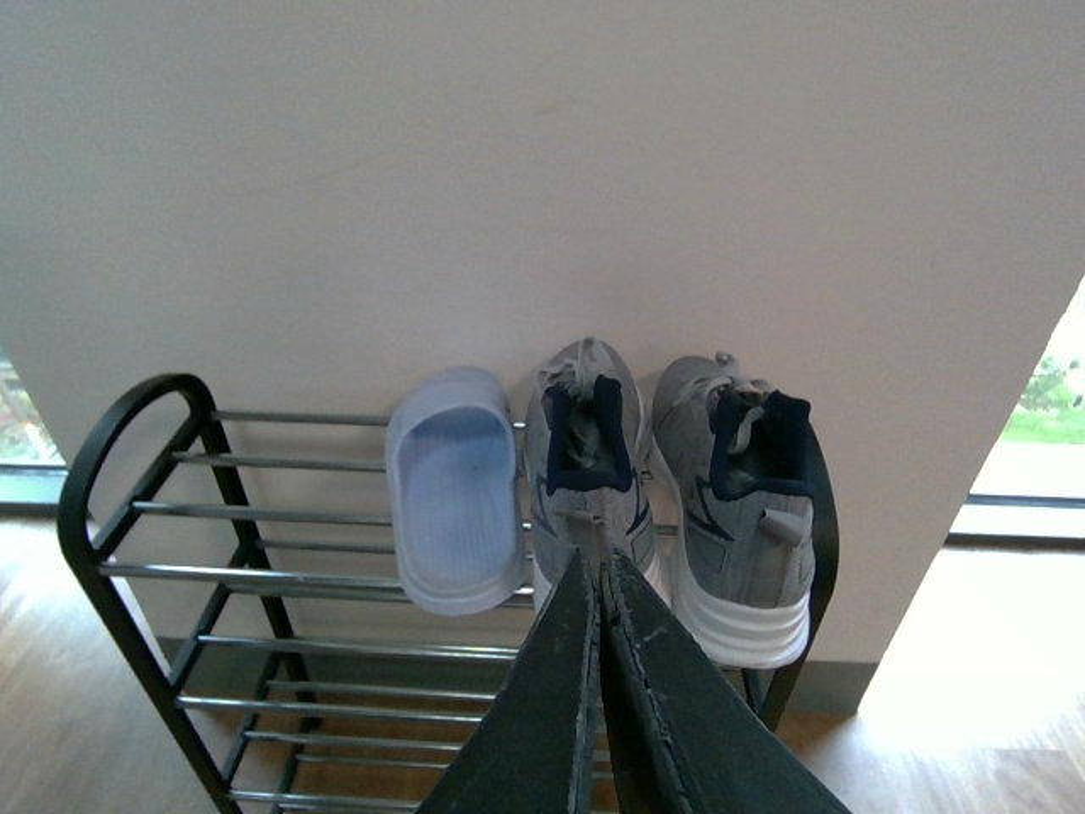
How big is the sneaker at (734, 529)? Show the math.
Physical span ≈ 18.7 cm
Endpoints: (728, 356), (739, 666)
Span in pixels = √((739 − 728)² + (666 − 356)²) = 310 px
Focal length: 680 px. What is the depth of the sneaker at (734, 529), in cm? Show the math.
Distance = focal length × physical span ÷ span in pixels = 680 × 18.7 ÷ 310 = 41.0 cm
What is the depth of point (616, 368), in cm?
42.0
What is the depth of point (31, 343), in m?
0.557
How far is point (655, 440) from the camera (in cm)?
46.0
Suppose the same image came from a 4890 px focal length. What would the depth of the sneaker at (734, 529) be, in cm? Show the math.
Distance = focal length × physical span ÷ span in pixels = 4890 × 18.7 ÷ 310 = 295.0 cm
